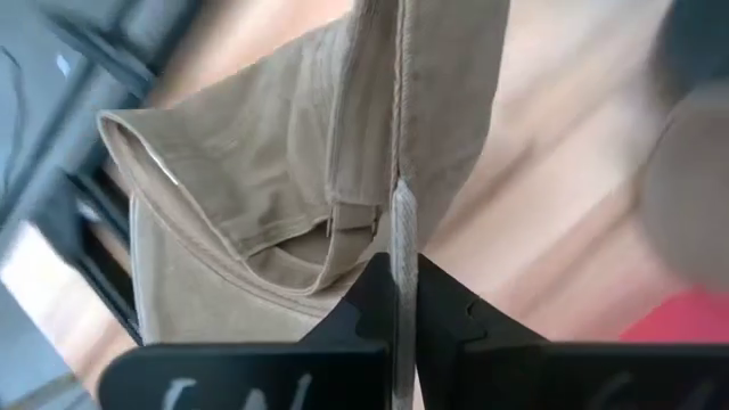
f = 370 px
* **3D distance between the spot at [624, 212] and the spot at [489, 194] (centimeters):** 8.3
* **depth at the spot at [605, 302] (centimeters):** 23.6
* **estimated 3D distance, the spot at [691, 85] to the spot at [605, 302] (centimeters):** 13.7
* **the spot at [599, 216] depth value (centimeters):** 23.5
